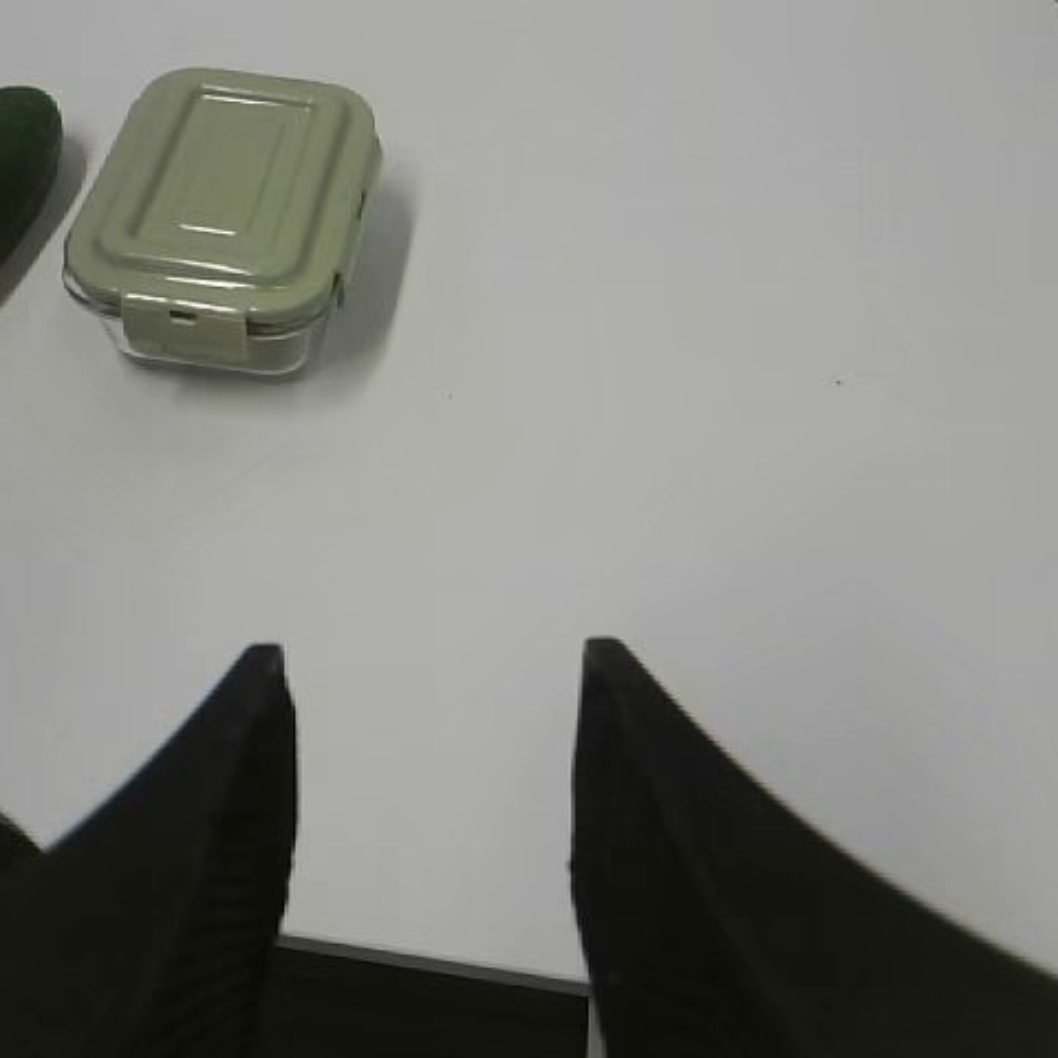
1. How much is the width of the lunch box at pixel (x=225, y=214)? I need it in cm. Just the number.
10.6
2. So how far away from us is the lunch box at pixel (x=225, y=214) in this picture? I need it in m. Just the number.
0.415
